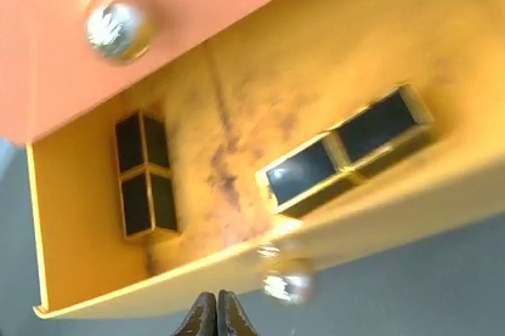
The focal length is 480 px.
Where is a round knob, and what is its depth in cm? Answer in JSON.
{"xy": [120, 29], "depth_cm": 15.2}
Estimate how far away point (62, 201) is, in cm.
24.2
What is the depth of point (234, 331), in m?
0.107
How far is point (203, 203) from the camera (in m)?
0.263
